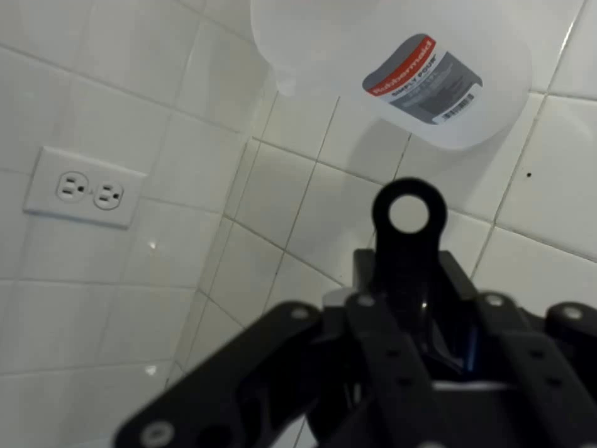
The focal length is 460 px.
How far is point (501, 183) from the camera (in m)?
0.39
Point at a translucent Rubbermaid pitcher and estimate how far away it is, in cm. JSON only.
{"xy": [423, 57], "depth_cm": 27.9}
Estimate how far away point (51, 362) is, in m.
0.54
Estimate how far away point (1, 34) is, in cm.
41.3
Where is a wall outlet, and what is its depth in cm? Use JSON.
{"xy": [84, 187], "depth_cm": 50.5}
